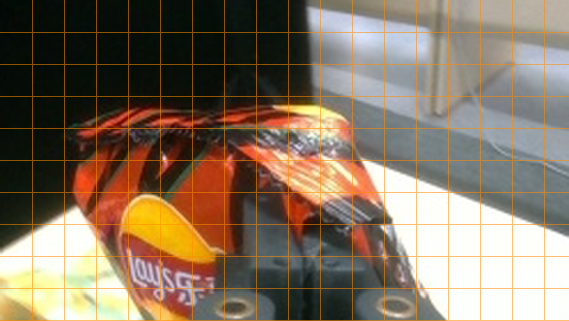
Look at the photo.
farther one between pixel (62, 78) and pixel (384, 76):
Pixel (384, 76)
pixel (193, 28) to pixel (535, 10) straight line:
1.0 metres
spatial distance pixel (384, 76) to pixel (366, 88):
0.1 metres
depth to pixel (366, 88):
2.1 metres
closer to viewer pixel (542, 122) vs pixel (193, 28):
Pixel (193, 28)
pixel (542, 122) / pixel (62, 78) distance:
1.5 metres
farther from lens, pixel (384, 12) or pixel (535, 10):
Pixel (384, 12)
